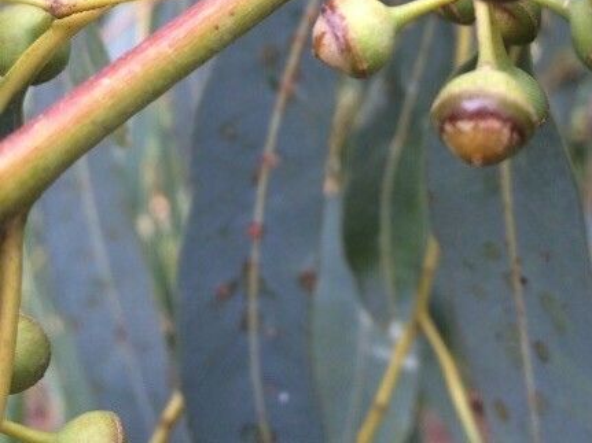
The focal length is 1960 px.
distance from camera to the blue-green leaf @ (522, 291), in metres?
It's 0.259 metres away.
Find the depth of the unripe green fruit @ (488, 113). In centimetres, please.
About 19.6 centimetres from the camera.
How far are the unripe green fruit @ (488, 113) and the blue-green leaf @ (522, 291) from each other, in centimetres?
Close to 6.8 centimetres.
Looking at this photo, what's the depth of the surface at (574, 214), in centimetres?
The camera is 24.7 centimetres from the surface at (574, 214).
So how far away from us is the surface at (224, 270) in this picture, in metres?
About 0.312 metres.
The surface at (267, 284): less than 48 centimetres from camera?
Yes.
